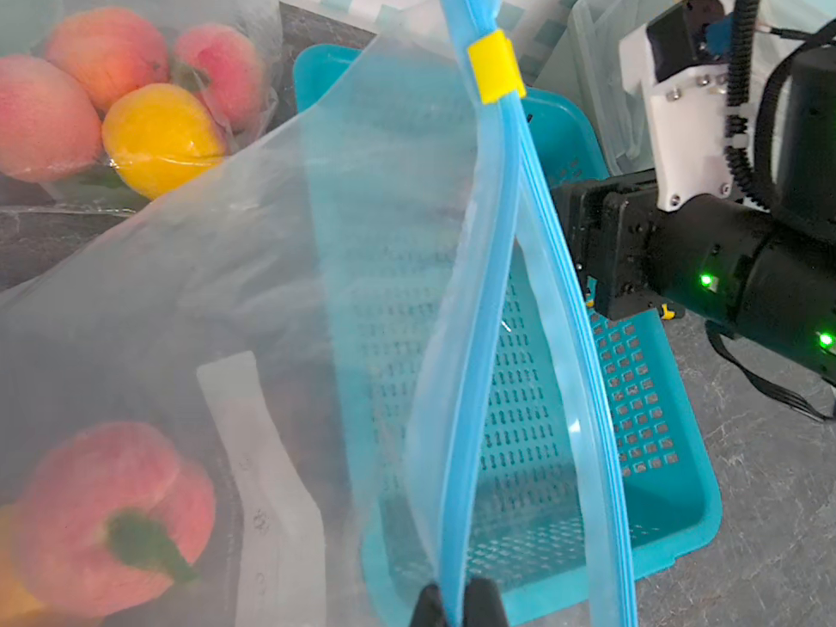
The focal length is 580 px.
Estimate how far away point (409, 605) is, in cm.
30.2
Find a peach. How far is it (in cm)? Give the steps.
Location: (27, 112)
Endpoints: (4, 173), (63, 72)
Apparent size = √((63 - 4)² + (173 - 72)²) = 117 px
Actual size ≈ 6.7 cm
Depth = focal length × actual size / apparent size = 580 × 6.7 / 117 = 33.2 cm
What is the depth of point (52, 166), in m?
0.346
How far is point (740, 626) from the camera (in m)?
0.499
